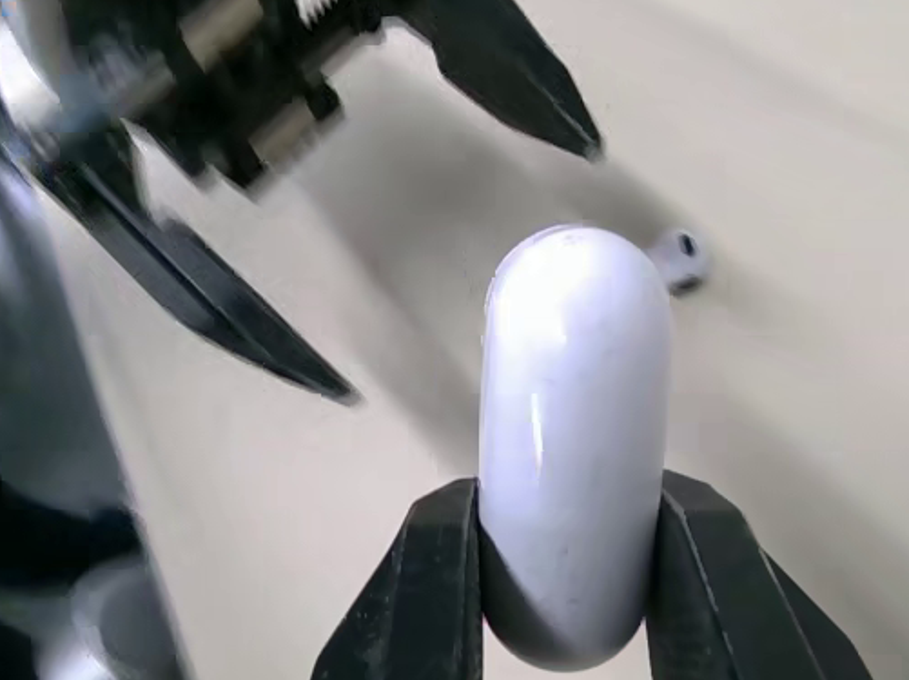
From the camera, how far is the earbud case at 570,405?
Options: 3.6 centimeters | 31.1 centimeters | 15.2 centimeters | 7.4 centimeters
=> 7.4 centimeters
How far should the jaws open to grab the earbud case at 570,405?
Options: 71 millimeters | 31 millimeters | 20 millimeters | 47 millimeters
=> 20 millimeters
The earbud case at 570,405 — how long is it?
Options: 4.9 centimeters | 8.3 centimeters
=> 4.9 centimeters
